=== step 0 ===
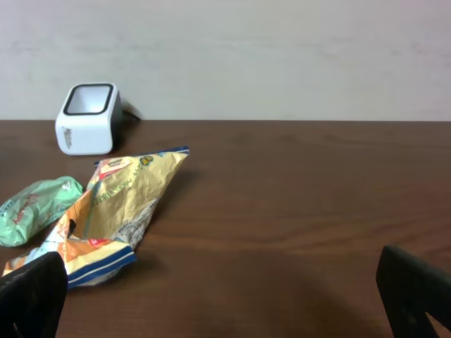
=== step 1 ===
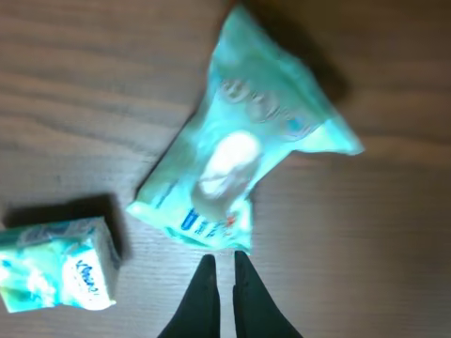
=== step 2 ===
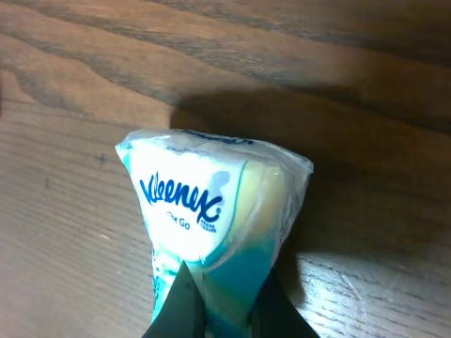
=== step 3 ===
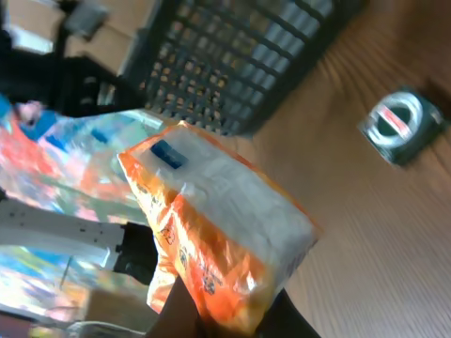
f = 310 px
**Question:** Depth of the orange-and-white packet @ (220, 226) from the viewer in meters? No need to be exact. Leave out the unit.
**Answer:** 0.07

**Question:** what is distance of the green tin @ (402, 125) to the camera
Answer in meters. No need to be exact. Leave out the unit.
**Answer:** 0.30

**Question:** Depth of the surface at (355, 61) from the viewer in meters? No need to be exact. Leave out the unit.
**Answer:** 0.44

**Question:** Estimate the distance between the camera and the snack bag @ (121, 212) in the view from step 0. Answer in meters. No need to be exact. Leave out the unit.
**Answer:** 0.33

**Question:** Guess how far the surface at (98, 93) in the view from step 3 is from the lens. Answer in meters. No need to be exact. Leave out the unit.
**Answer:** 0.31

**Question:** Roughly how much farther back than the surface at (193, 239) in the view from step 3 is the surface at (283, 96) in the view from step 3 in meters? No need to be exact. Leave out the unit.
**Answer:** 0.49

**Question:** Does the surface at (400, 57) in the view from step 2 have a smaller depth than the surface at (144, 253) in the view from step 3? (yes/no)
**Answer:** yes

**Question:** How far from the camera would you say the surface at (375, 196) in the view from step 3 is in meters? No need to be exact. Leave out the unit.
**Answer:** 0.33

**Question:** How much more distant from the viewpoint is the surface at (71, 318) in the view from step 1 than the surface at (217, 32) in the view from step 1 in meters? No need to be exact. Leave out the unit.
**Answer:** 0.08

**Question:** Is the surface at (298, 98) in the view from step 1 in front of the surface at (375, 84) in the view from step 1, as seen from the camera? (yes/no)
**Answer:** yes

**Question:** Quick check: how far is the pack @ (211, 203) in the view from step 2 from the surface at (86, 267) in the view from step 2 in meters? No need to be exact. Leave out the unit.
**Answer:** 0.10

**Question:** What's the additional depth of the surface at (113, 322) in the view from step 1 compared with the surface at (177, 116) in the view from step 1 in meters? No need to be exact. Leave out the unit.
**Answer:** 0.06

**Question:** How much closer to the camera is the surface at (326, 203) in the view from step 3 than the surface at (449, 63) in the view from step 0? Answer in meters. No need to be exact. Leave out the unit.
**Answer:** 0.17

